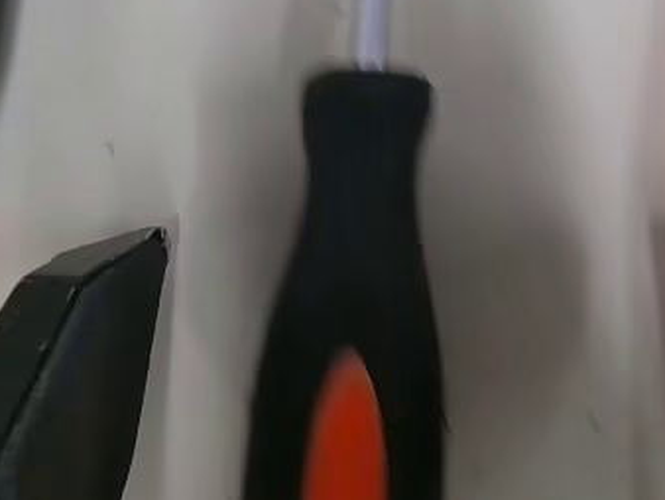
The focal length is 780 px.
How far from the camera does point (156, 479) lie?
0.322 ft

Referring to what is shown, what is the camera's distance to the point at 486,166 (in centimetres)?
11.1

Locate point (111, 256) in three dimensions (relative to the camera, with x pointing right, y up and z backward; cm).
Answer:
(-2.3, -0.1, -8.3)

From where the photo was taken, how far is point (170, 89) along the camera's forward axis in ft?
0.37

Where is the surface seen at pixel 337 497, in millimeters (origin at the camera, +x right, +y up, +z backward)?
(1, -27, -85)

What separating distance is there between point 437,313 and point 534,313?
13mm

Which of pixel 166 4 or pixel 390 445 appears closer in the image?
pixel 390 445

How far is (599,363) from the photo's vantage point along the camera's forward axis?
0.10m

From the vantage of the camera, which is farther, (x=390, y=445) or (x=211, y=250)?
(x=211, y=250)

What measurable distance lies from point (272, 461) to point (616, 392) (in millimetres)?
47

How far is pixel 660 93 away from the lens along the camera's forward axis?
0.12 metres

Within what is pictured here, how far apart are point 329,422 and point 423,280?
21 millimetres

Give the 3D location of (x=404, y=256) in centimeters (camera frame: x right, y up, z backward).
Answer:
(0.9, -0.1, -9.4)

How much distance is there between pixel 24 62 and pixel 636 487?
0.339ft

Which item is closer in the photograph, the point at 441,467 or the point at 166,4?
the point at 441,467

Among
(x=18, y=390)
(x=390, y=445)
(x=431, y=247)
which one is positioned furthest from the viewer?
(x=431, y=247)

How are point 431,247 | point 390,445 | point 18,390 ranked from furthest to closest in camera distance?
point 431,247 > point 390,445 > point 18,390

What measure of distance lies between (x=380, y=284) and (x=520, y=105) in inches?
1.61

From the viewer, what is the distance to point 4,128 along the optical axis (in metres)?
0.11

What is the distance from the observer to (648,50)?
0.385 feet

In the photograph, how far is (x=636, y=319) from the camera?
10.6 centimetres

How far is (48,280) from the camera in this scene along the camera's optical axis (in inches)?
3.00

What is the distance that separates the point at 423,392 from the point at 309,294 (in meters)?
0.02
